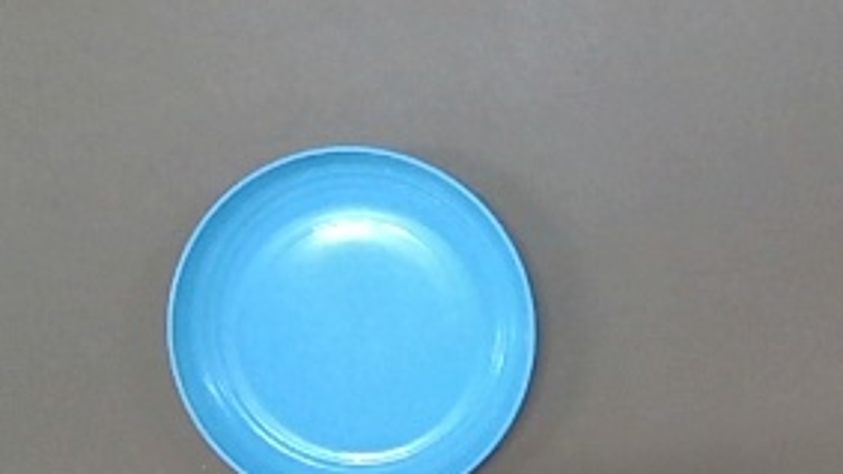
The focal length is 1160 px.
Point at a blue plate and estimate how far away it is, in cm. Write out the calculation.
Pixel: (355, 314)
Edges: (171, 330), (534, 330)
Size in the image = 534 - 171 = 363 px
Actual size ≈ 19.7 cm
Distance from the camera = focal length * actual size / size in the image = 1160 * 19.7 / 363 = 63.0 cm
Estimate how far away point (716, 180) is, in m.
0.63
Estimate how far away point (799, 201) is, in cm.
63.1
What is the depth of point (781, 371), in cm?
64.1
